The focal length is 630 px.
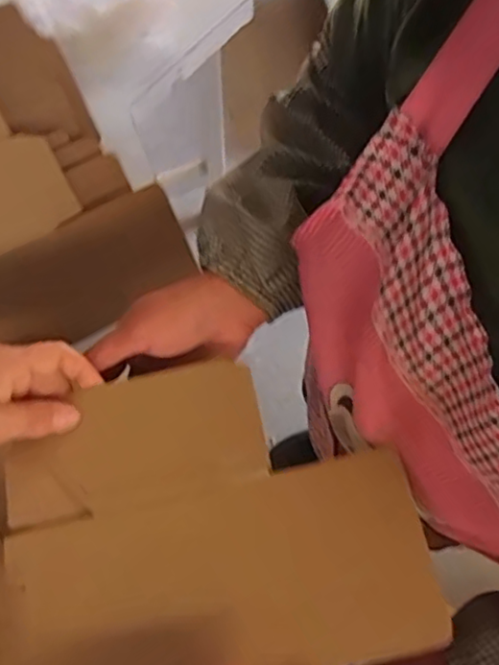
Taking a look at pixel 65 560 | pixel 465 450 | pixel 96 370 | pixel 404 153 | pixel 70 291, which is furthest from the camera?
pixel 70 291

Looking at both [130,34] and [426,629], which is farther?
[130,34]

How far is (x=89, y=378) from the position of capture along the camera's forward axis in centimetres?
42.5

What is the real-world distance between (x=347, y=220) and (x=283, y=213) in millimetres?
91

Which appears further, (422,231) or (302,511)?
(302,511)

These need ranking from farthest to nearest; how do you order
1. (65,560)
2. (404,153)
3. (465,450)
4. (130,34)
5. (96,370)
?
1. (130,34)
2. (96,370)
3. (65,560)
4. (465,450)
5. (404,153)

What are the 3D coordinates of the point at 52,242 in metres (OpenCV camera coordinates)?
(-0.185, -0.084, 0.603)

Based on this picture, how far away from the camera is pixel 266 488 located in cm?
38.5

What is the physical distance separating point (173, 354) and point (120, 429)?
0.208ft

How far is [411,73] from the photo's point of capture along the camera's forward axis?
295 millimetres

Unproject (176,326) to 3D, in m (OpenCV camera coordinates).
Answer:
(-0.049, -0.004, 0.424)

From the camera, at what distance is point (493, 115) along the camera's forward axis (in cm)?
23.9

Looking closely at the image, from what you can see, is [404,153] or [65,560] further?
[65,560]

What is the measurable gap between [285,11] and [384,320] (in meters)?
1.910

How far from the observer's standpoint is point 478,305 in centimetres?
26.4

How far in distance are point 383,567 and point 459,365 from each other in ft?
0.459

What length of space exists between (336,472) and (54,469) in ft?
0.587

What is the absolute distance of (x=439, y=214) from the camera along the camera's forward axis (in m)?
0.267

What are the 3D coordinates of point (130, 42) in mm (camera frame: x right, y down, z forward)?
(-142, -345, 782)

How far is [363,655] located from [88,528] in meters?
0.177

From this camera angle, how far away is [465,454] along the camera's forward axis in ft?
1.032

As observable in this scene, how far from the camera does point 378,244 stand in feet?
1.033

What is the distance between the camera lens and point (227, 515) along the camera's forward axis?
383mm
